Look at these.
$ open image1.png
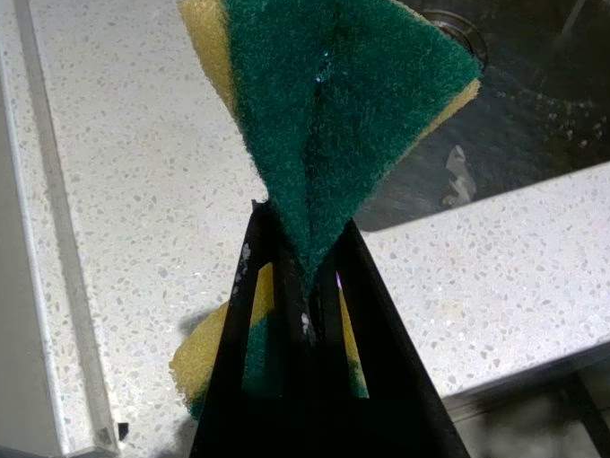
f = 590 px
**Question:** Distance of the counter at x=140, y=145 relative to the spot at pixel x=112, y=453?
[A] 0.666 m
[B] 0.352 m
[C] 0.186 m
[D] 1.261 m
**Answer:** [C]

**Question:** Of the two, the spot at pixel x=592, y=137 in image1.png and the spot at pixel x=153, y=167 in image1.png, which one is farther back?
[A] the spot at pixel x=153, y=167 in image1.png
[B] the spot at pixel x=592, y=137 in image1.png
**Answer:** [B]

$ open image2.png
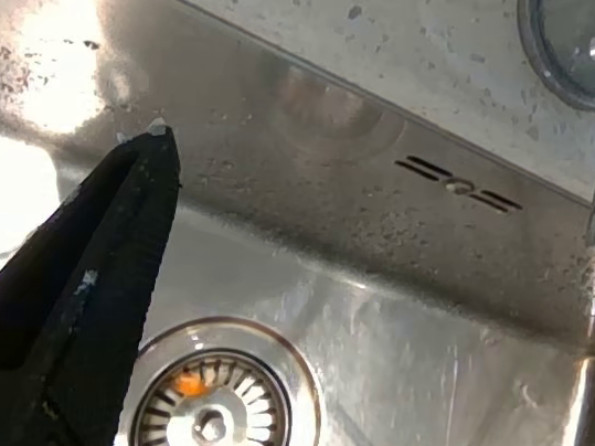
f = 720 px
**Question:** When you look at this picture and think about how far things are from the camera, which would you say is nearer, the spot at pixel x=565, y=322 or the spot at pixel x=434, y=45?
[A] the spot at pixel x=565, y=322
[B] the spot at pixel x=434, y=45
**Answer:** [B]

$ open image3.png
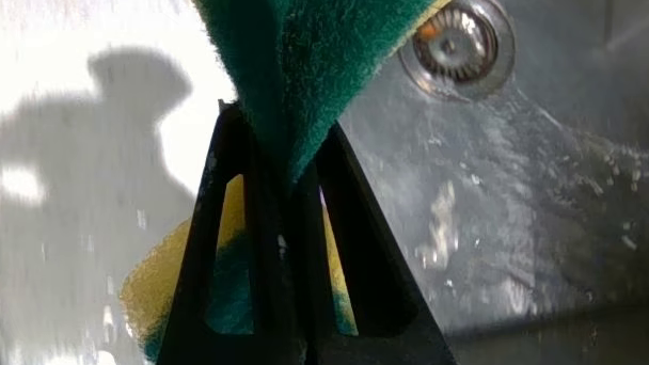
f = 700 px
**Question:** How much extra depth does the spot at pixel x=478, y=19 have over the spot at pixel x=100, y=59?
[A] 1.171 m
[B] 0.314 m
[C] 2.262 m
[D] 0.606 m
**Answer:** [B]

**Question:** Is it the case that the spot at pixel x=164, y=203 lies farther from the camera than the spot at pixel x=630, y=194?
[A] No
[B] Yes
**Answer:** [A]

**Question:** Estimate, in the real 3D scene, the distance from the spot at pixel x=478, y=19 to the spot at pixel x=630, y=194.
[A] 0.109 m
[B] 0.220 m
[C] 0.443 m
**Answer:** [B]

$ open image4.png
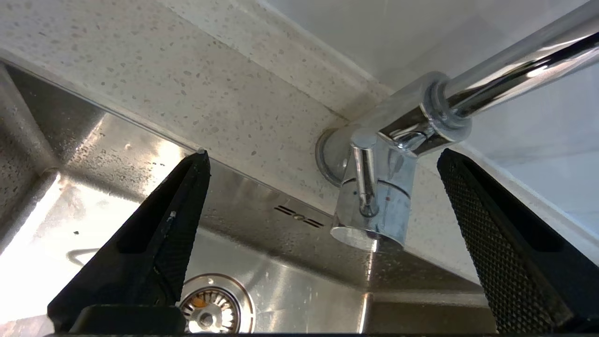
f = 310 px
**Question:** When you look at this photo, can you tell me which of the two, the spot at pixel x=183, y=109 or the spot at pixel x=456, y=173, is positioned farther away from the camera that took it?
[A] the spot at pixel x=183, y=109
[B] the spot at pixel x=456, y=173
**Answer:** [A]

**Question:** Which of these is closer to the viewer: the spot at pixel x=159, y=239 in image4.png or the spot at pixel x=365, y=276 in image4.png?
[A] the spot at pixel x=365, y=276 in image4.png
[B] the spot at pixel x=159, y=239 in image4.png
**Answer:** [B]

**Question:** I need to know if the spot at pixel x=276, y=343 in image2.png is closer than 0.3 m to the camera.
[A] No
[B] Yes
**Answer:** [A]

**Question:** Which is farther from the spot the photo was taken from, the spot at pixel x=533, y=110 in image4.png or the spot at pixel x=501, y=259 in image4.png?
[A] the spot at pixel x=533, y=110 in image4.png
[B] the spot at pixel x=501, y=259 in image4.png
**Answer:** [A]

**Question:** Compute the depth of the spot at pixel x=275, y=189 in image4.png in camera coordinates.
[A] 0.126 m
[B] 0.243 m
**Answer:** [B]

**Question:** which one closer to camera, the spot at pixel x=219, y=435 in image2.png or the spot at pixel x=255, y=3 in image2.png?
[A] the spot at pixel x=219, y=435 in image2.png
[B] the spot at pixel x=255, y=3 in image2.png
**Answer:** [B]

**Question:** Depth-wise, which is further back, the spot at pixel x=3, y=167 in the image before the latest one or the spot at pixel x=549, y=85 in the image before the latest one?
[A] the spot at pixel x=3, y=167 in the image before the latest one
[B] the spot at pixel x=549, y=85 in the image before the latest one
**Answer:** [B]

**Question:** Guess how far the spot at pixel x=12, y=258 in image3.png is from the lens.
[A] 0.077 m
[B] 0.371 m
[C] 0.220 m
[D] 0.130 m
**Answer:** [B]

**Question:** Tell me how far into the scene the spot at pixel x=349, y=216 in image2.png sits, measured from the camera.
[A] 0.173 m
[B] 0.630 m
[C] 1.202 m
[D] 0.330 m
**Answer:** [D]

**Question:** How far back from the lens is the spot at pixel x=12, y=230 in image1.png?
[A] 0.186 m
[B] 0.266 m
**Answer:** [B]

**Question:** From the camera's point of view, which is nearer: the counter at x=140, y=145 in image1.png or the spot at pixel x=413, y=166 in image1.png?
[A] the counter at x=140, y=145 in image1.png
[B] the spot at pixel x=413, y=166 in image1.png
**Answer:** [A]

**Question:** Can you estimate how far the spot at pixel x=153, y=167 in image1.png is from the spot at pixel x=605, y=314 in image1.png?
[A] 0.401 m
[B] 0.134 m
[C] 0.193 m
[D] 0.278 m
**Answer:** [D]

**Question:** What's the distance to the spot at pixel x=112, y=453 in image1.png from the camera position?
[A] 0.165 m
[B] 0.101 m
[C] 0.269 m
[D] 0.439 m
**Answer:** [C]

